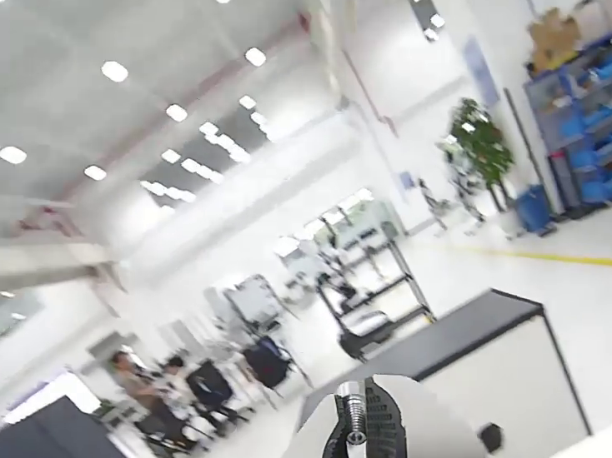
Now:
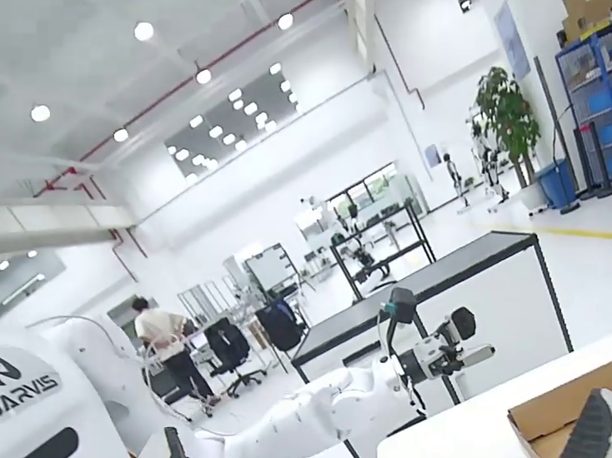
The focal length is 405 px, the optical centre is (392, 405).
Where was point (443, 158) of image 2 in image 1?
[418, 184]
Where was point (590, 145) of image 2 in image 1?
[563, 170]
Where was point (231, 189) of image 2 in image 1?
[207, 223]
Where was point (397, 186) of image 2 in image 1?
[373, 211]
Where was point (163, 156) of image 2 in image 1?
[139, 191]
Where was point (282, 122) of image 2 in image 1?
[255, 154]
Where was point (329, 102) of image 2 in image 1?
[302, 133]
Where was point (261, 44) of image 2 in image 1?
[233, 80]
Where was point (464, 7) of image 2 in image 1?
[430, 37]
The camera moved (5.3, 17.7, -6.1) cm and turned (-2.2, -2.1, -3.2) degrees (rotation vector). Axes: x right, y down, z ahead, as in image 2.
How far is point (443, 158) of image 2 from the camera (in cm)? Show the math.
Same point in image 1: (418, 184)
Lens distortion: too large to triangulate
Depth by eye ≈ 578.9 cm
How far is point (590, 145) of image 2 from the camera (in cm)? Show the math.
Same point in image 1: (563, 170)
Lens distortion: too large to triangulate
Depth by eye ≈ 403.3 cm
